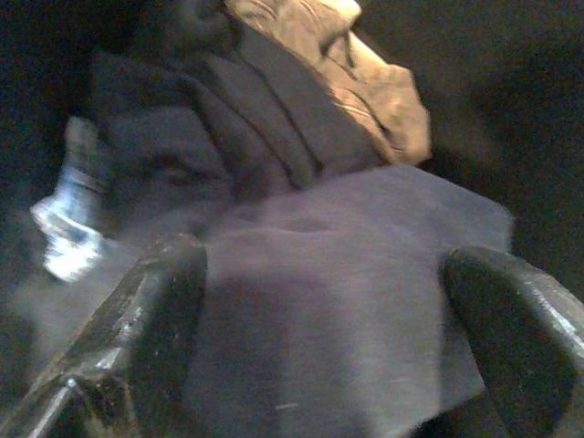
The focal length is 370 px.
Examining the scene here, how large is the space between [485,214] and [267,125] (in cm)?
14.9

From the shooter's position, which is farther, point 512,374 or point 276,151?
point 276,151

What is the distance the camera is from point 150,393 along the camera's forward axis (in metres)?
0.065

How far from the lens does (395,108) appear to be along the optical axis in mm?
263

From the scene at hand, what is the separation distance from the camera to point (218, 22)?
0.231m

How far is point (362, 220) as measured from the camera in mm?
123

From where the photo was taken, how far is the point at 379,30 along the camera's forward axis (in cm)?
27.1

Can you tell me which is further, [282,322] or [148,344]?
[282,322]

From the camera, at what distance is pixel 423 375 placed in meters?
0.092

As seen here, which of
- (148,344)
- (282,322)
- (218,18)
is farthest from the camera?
(218,18)

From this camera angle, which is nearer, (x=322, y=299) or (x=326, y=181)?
(x=322, y=299)

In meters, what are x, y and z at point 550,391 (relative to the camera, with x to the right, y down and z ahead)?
(0.044, 0.029, 0.063)

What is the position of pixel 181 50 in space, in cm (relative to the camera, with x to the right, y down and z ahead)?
(-6.9, -10.5, 22.8)

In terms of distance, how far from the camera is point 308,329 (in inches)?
3.57

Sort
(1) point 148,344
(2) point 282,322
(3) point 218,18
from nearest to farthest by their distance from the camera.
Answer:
(1) point 148,344
(2) point 282,322
(3) point 218,18

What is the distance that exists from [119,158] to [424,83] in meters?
0.208

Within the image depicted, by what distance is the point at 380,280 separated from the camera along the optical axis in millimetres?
101

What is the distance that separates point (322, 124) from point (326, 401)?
0.635ft

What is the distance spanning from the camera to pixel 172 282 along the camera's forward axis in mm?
75

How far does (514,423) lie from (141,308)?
2.88 inches

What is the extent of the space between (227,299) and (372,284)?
38mm

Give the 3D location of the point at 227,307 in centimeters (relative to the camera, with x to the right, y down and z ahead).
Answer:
(-1.7, 2.2, 9.4)

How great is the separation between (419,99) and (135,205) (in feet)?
0.673
